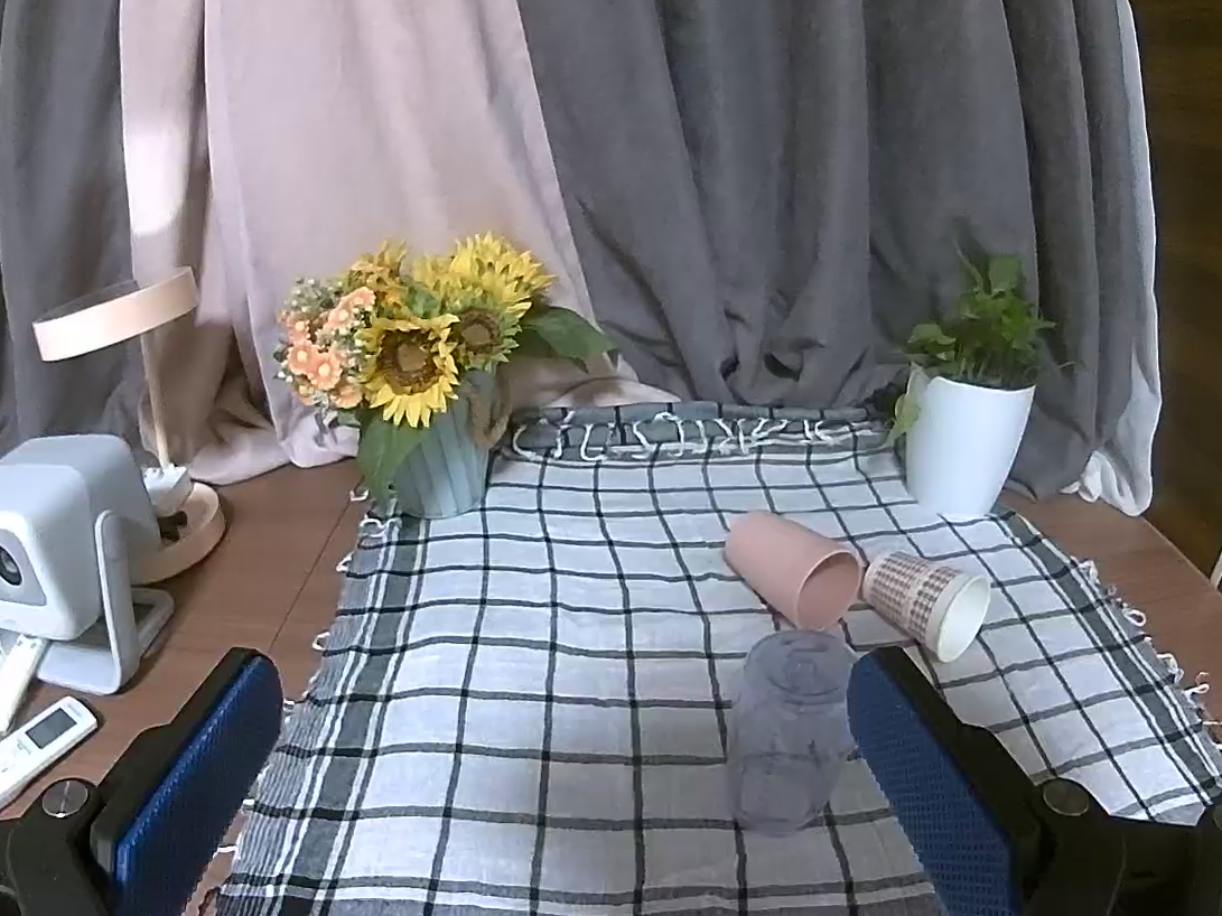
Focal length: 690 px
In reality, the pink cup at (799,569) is 7 cm wide.
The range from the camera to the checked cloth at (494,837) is 37 cm.
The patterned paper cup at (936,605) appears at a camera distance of 46 cm.
